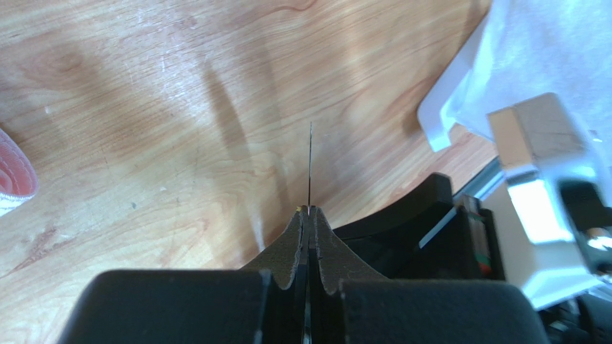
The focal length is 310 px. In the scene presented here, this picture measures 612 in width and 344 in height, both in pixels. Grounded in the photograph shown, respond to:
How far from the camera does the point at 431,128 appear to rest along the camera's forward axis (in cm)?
23.5

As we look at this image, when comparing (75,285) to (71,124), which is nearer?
(71,124)

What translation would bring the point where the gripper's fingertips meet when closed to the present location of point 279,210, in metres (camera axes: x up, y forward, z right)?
(-0.004, 0.056, -0.019)

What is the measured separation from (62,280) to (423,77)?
25.5 centimetres

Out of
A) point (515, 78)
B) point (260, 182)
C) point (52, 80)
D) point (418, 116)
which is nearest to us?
point (52, 80)

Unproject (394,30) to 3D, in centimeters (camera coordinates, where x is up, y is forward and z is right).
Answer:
(9.4, 20.0, 5.5)

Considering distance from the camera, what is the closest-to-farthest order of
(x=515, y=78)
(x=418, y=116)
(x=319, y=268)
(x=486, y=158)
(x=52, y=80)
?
(x=319, y=268) → (x=52, y=80) → (x=515, y=78) → (x=418, y=116) → (x=486, y=158)

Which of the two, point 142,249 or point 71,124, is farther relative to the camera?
point 142,249

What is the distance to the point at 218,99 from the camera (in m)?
0.150

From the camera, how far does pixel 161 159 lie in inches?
5.74

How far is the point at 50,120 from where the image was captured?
0.377 ft

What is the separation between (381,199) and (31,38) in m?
0.241

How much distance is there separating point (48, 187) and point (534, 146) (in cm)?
18.0

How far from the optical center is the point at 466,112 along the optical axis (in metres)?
0.236

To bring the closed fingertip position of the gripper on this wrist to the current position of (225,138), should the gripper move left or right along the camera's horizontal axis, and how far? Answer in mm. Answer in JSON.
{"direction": "left", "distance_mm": 43}

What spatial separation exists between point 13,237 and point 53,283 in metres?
0.029

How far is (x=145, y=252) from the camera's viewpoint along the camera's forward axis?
0.160 metres

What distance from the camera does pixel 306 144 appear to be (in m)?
0.195

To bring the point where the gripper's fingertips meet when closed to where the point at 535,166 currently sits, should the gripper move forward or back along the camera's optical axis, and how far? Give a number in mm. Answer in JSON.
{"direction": "back", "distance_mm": 54}

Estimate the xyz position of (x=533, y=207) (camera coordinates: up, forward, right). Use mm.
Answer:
(-10, 98, 71)

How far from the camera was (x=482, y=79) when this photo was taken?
0.742ft

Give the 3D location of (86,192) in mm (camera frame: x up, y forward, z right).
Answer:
(-8, 132, -96)

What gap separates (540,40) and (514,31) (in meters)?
0.017

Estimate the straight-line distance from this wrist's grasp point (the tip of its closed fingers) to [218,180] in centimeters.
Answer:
5.5

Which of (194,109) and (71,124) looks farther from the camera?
(194,109)

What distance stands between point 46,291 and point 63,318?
1.9cm

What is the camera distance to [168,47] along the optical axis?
128 millimetres
